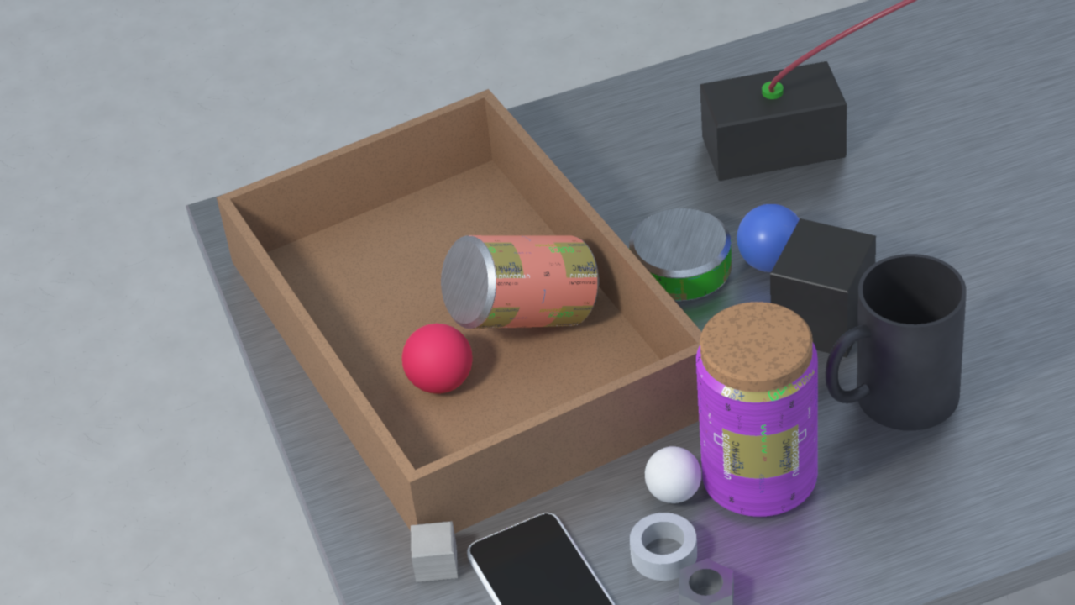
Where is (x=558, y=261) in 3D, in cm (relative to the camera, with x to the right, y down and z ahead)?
(1.7, -3.3, 178.6)

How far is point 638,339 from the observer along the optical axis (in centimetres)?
182.6

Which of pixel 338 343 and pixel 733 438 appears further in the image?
pixel 338 343

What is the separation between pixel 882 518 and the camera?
1671 millimetres

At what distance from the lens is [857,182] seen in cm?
194.6

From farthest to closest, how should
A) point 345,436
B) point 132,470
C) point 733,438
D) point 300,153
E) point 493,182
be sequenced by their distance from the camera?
point 300,153 > point 132,470 > point 493,182 > point 345,436 > point 733,438

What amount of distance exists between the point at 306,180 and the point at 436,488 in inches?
14.79

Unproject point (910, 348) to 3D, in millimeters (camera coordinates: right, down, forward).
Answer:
(279, 34, 1670)

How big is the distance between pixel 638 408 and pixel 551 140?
39.0 centimetres

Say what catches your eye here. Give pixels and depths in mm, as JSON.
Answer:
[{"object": "mug", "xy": [903, 355], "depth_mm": 1677}, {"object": "can", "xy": [684, 251], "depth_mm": 1850}]

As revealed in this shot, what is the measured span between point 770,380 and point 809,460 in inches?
4.19

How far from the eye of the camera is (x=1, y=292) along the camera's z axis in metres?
2.865

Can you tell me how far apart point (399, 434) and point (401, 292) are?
0.536 feet

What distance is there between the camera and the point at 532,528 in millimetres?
1683

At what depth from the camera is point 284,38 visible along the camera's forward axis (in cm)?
320.7

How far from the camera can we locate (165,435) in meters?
2.656

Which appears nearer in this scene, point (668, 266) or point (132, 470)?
point (668, 266)

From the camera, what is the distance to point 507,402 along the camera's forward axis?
1787 millimetres
